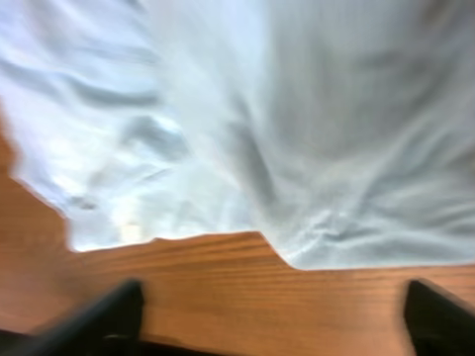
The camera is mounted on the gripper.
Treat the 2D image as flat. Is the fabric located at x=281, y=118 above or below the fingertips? The fabric located at x=281, y=118 appears above the fingertips in the 2D image.
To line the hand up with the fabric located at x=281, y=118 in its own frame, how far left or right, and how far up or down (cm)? The sideways and vertical offset from the gripper's axis to the fabric located at x=281, y=118 is 0.4 centimetres to the right and 2.3 centimetres up.
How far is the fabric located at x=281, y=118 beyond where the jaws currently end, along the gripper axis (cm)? The gripper's remaining advance to be level with the fabric located at x=281, y=118 is 11.9 centimetres.
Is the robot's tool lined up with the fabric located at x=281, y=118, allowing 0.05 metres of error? Yes
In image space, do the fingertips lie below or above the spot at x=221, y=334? In the photo, the fingertips are above the spot at x=221, y=334.
